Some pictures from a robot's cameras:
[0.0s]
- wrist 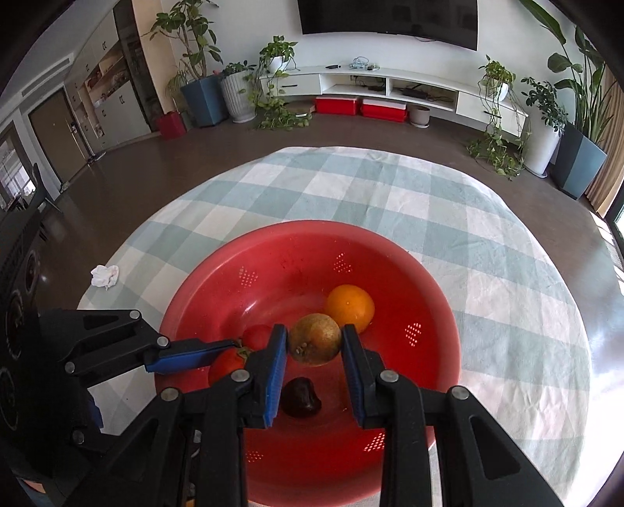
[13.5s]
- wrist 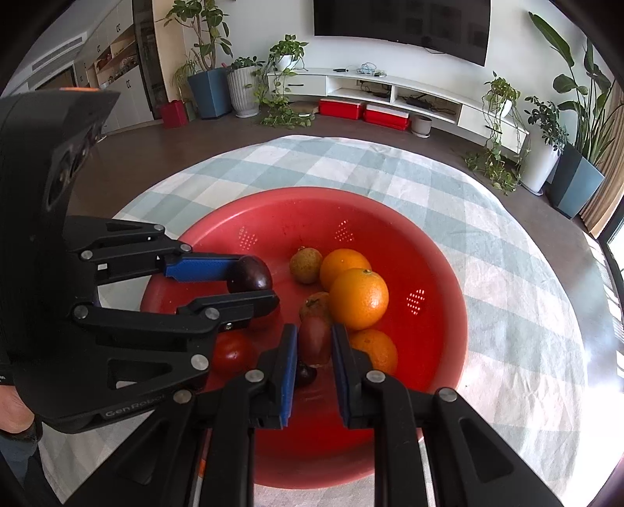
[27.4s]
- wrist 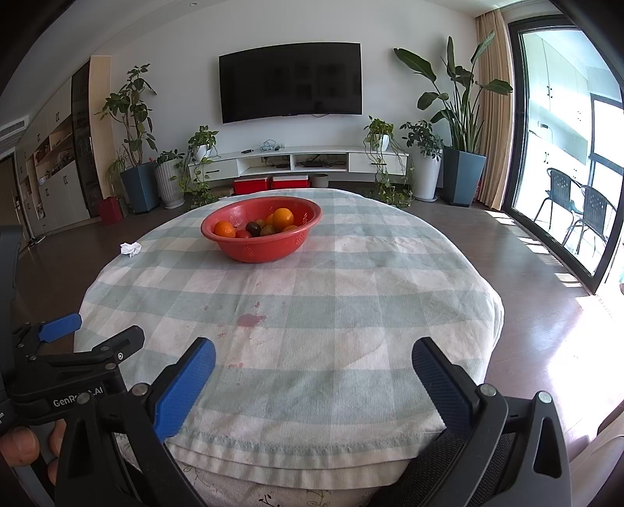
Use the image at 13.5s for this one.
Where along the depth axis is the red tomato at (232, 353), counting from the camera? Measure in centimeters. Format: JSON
{"answer_cm": 13.6}

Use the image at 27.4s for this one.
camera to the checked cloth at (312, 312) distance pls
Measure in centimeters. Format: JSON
{"answer_cm": 27.2}

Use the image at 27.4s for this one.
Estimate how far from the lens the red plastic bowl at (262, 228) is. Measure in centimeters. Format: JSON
{"answer_cm": 41.2}

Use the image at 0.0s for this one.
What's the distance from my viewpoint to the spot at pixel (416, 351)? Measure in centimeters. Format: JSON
{"answer_cm": 14.6}

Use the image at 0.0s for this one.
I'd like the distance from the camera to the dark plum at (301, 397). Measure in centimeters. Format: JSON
{"answer_cm": 14.4}

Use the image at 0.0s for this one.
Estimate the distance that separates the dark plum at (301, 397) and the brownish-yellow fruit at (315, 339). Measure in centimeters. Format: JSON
{"answer_cm": 6.1}

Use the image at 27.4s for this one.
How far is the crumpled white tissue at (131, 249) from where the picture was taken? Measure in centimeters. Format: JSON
{"answer_cm": 38.9}

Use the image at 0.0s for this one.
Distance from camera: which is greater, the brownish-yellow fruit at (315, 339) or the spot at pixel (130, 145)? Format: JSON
{"answer": "spot at pixel (130, 145)"}

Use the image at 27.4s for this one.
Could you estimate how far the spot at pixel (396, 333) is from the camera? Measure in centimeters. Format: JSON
{"answer_cm": 23.8}

